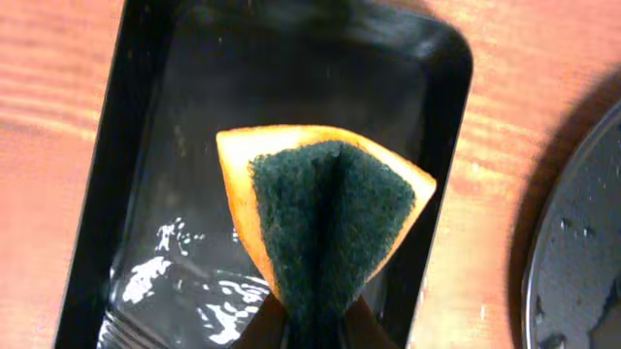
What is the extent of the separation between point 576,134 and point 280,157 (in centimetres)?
25.3

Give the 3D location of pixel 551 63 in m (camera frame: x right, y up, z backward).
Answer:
(0.172, 0.081, -0.225)

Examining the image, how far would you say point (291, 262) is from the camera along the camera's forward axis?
69 mm

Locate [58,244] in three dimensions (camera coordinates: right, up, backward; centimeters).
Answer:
(-16.2, -4.4, -19.8)

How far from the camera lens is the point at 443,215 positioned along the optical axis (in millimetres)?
221

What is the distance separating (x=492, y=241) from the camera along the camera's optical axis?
22.5 centimetres

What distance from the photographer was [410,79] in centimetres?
21.2

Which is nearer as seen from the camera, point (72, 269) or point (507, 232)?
point (72, 269)

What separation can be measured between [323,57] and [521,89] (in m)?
0.14

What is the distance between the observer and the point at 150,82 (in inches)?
7.54

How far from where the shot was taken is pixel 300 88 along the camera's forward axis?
20.6cm

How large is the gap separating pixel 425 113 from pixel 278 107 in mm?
98

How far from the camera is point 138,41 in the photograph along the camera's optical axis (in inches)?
6.72

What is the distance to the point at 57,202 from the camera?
197 millimetres

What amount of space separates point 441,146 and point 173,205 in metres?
0.17

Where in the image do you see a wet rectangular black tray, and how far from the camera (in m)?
[155,145], 0.199 m

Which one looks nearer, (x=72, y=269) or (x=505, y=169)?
(x=72, y=269)

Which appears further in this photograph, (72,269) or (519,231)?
(519,231)
